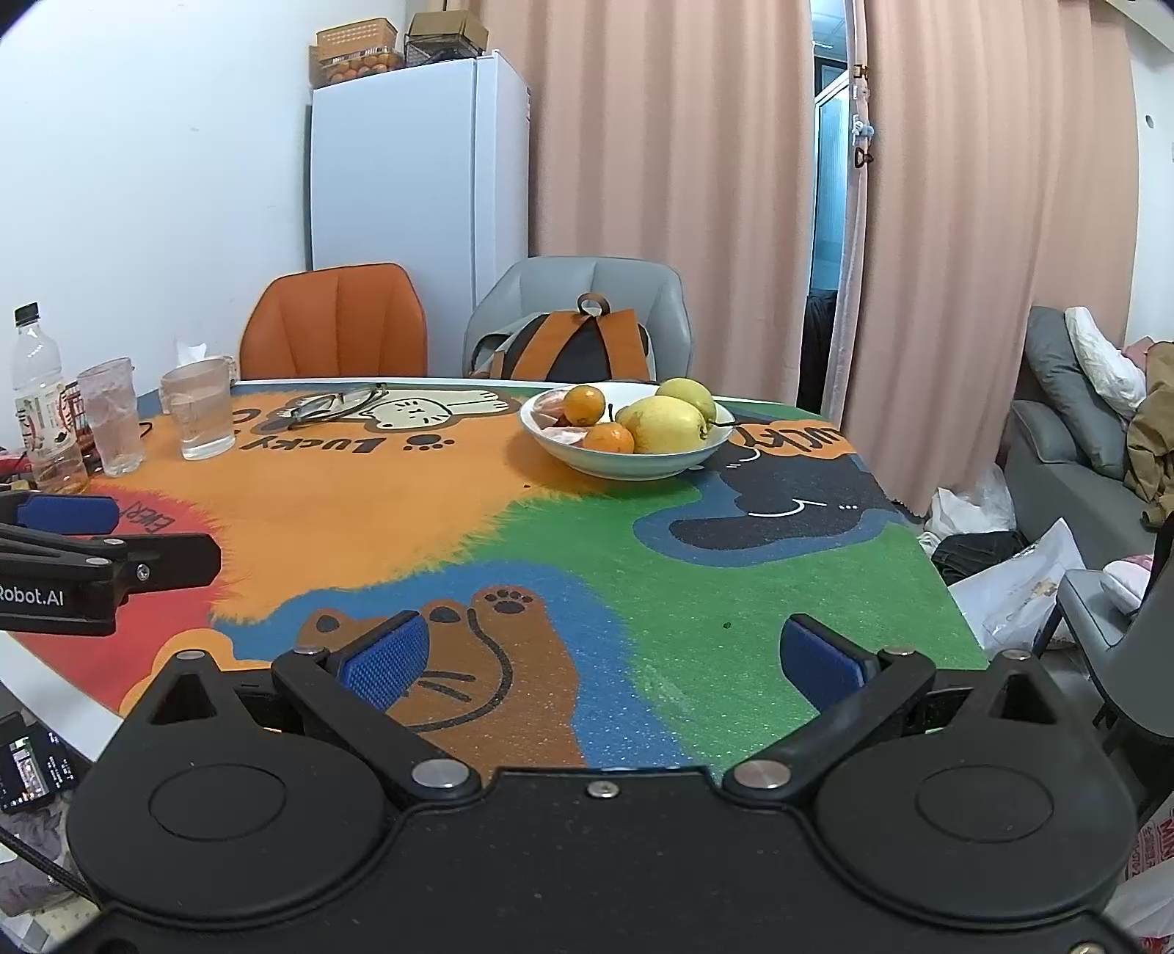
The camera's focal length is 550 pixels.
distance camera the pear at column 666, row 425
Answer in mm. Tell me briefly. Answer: The depth of the pear at column 666, row 425 is 454 mm.
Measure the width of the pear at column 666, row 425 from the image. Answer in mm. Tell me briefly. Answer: Side to side, the width of the pear at column 666, row 425 is about 70 mm.
